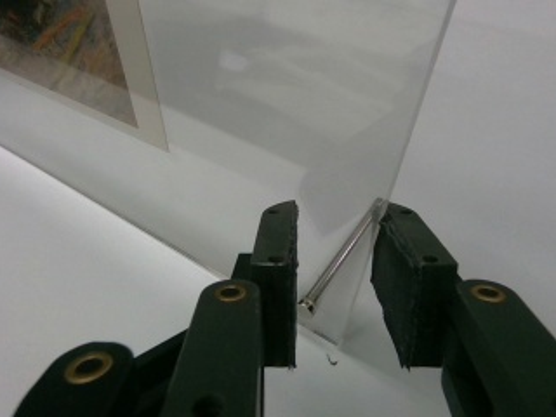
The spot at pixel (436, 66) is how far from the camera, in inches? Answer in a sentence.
The range from the camera to the spot at pixel (436, 66) is 9.0 inches.
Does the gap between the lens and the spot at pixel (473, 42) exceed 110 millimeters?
yep
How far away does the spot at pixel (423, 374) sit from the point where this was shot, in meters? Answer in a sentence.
Along the camera's viewing axis, the spot at pixel (423, 374) is 0.128 meters out.
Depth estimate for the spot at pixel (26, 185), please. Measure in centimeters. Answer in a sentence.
The distance between the lens and the spot at pixel (26, 185) is 19.7 centimeters.
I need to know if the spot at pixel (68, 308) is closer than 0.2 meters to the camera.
yep
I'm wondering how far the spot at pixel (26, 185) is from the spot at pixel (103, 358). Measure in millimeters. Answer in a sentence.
Between the spot at pixel (103, 358) and the spot at pixel (26, 185), the distance is 173 millimeters.
